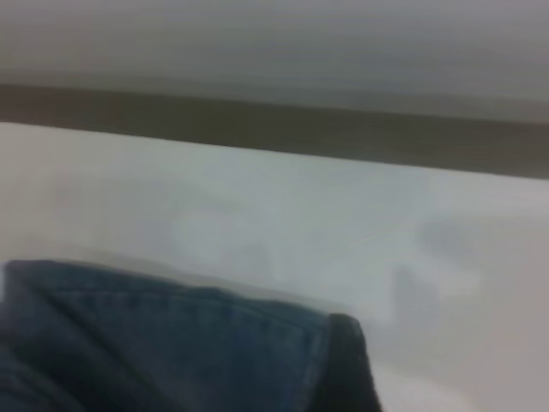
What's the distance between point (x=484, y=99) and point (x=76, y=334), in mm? They're about 329 mm apart.
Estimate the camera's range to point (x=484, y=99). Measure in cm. About 38.0 cm from the camera.
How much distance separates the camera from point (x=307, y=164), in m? 0.381 m.
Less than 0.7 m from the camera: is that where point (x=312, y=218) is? Yes
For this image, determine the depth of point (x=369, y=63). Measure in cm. Looks like 36.2 cm.
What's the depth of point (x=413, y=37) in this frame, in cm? About 32.9 cm.
